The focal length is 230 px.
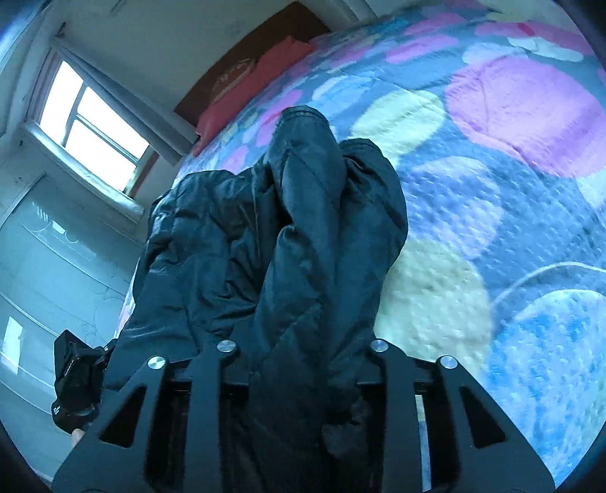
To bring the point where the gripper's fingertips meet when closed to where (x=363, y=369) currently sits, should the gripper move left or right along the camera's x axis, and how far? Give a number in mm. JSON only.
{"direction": "right", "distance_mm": 20}

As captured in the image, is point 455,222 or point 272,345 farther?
point 455,222

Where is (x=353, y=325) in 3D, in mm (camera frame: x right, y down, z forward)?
(21, 32, 91)

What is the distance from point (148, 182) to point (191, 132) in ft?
2.38

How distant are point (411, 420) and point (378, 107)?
0.831 feet

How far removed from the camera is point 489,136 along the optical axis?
105 millimetres

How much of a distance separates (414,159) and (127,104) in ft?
6.45

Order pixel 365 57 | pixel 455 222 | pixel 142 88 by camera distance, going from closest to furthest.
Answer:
pixel 455 222 → pixel 365 57 → pixel 142 88

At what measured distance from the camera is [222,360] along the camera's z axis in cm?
7.1

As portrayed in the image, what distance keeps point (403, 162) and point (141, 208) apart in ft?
7.85

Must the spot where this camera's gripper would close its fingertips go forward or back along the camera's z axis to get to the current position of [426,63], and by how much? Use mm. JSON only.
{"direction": "forward", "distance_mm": 57}

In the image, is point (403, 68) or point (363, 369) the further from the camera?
point (403, 68)

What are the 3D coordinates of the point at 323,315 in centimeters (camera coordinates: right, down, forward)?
(0.8, 2.6, 8.8)

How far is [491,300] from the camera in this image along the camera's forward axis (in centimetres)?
7.8

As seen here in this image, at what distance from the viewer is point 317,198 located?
4.22 inches

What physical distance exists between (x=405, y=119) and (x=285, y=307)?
185mm

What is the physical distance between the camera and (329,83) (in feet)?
1.16

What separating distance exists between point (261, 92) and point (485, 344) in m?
1.20

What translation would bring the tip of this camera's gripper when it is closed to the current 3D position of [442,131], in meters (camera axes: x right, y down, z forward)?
(0.102, -0.122, 0.007)

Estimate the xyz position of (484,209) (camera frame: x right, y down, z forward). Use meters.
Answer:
(0.096, -0.020, 0.096)

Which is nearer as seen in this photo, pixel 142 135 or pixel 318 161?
pixel 318 161

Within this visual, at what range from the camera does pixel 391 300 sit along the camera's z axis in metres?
0.12

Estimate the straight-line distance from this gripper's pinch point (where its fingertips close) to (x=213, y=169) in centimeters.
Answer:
57.4

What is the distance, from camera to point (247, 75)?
3.366ft

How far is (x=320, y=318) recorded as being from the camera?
87mm

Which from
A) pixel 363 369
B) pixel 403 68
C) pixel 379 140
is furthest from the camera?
pixel 403 68

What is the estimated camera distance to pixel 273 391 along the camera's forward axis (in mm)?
70
